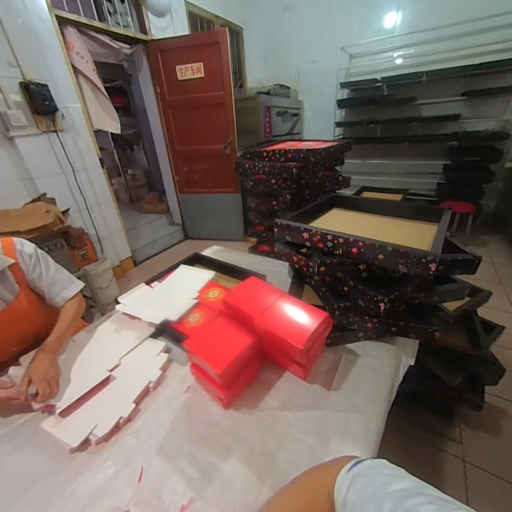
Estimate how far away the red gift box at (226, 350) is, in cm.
62.2
